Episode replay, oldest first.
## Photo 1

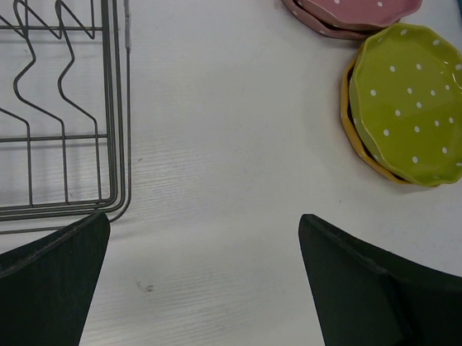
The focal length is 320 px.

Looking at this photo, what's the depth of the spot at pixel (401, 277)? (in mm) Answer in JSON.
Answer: {"answer_mm": 75}
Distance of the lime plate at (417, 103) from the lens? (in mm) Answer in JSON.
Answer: {"answer_mm": 389}
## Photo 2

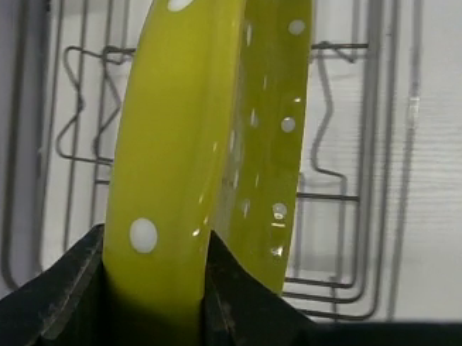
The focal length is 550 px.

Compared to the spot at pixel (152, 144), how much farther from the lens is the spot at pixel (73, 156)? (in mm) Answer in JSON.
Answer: {"answer_mm": 372}
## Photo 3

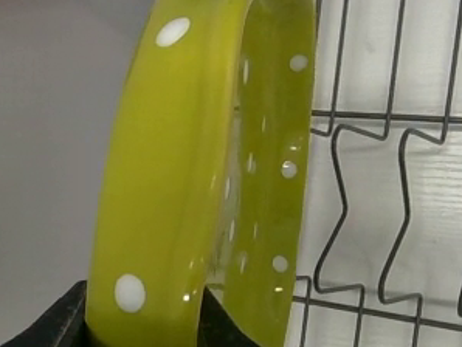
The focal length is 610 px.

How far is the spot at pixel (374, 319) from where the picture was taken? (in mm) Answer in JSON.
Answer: {"answer_mm": 360}
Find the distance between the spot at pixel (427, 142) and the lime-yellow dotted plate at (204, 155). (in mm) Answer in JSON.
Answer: {"answer_mm": 285}
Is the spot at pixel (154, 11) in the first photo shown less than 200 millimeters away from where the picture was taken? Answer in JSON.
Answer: {"answer": false}
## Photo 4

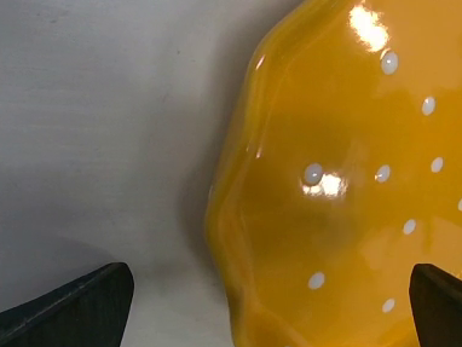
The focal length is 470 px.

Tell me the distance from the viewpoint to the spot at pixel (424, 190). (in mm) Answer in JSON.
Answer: {"answer_mm": 188}
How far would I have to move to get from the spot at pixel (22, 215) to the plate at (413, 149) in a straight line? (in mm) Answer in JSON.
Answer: {"answer_mm": 136}
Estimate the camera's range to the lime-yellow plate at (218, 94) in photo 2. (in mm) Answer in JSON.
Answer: {"answer_mm": 94}
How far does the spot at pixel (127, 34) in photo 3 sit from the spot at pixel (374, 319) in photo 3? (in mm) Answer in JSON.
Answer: {"answer_mm": 223}
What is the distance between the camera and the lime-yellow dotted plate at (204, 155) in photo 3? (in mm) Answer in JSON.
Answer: {"answer_mm": 99}
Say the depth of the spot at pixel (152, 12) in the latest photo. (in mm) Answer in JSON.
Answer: {"answer_mm": 130}
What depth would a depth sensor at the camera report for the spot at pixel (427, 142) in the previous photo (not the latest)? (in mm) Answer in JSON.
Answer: {"answer_mm": 360}
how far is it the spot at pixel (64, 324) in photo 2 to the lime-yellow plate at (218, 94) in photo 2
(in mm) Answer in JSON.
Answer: {"answer_mm": 45}
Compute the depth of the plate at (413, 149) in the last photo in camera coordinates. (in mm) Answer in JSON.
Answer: {"answer_mm": 179}
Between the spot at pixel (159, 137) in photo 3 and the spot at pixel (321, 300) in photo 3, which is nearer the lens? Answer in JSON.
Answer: {"answer": "spot at pixel (159, 137) in photo 3"}
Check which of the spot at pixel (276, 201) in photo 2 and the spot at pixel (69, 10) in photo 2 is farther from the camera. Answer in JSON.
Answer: {"answer": "spot at pixel (69, 10) in photo 2"}
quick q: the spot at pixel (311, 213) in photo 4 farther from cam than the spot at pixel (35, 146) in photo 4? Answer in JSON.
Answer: {"answer": true}
